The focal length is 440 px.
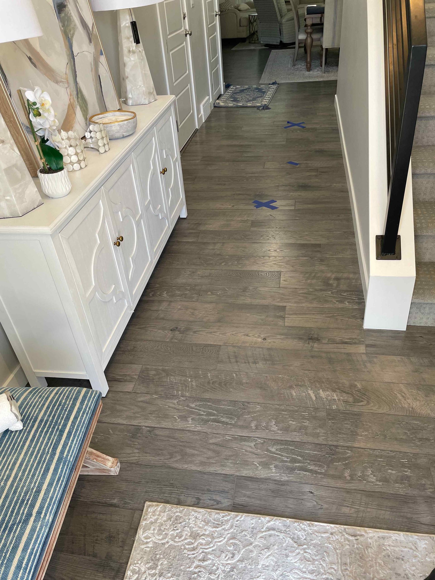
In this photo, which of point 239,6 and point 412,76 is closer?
point 412,76

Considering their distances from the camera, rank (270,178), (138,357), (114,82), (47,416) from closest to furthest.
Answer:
(47,416) < (138,357) < (114,82) < (270,178)

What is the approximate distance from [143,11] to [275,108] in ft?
7.29

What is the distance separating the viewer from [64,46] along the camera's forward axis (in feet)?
6.57

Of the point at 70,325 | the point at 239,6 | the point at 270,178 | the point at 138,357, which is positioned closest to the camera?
the point at 70,325

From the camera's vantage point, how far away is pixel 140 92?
2.56m

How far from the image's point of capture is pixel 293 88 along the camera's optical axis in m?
5.87

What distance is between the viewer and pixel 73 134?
1.76 m

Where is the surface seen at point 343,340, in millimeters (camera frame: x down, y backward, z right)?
(237, -2094, 593)

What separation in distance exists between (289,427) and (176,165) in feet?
6.14

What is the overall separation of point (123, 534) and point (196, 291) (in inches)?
52.3

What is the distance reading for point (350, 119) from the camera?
134 inches

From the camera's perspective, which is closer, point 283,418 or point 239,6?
point 283,418

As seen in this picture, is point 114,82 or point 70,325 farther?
point 114,82

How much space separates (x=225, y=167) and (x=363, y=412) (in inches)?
110

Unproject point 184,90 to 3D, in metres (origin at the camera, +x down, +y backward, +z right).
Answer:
(-1.97, -4.39, -0.33)

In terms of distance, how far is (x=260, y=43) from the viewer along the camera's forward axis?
8.76 meters

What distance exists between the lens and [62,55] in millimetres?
1985

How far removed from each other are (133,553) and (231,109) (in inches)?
198

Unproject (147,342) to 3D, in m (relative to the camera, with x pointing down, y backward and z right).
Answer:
(0.26, -2.19, -0.35)

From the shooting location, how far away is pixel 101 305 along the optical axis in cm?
186

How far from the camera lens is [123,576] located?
1341 millimetres

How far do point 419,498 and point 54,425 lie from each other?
1.19 m
